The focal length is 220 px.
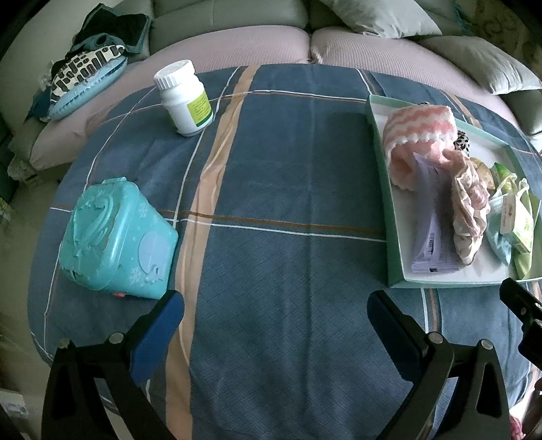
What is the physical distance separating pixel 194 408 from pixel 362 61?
2.115 ft

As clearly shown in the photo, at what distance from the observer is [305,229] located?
18.4 centimetres

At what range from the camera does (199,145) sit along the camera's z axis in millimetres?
249

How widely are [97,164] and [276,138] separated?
289 millimetres

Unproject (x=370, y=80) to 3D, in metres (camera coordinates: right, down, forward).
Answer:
(0.175, -0.253, 0.299)

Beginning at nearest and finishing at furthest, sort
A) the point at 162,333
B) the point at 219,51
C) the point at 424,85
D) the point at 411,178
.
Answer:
the point at 162,333
the point at 411,178
the point at 424,85
the point at 219,51

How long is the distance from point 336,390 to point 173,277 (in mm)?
163

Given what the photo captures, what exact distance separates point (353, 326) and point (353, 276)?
1.57 inches

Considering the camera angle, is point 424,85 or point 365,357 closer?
point 365,357

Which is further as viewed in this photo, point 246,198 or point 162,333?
point 246,198

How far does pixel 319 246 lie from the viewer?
0.175m

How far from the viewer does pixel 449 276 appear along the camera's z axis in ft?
0.475

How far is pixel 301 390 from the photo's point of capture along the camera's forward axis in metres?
0.120

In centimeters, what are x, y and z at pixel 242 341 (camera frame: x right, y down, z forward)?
(-2.2, 9.1, 14.3)

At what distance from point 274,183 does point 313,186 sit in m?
0.038

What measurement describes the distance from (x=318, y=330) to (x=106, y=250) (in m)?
0.155

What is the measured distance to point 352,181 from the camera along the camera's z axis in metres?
0.200

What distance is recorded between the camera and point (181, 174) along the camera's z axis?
0.228 m

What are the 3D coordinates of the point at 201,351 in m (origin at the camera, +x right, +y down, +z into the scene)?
(-0.055, 0.102, 0.140)

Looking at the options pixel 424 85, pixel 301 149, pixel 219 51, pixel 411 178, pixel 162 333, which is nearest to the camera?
pixel 162 333

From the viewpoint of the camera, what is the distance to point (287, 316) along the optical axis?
0.492ft

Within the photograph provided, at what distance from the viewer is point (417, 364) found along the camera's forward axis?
5.1 cm
